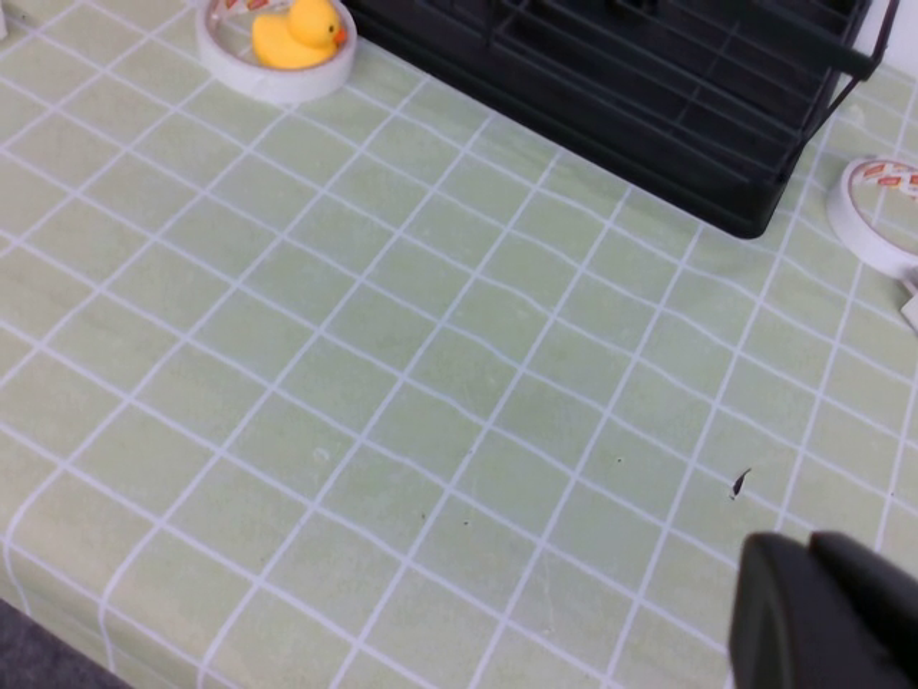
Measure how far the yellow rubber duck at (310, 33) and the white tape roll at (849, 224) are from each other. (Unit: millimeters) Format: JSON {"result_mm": 336}
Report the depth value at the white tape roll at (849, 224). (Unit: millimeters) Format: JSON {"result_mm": 527}
